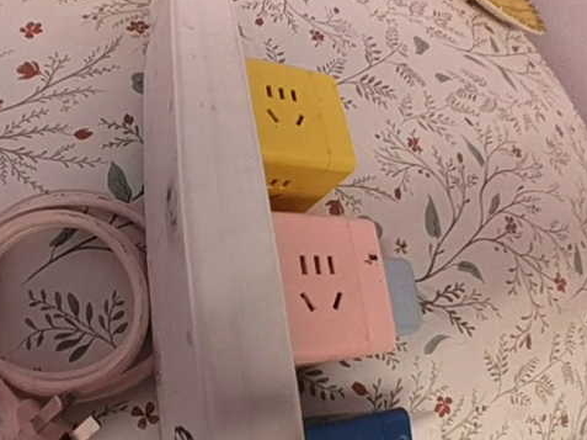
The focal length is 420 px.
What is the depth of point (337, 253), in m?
0.164
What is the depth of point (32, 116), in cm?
21.5
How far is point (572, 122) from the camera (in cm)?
38.7
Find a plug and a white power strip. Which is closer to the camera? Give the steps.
Plug: pixel (308, 154), depth ≈ 17.6 cm
White power strip: pixel (227, 382), depth ≈ 11.2 cm
Comparison: 11.2 < 17.6
Closer to the camera: white power strip
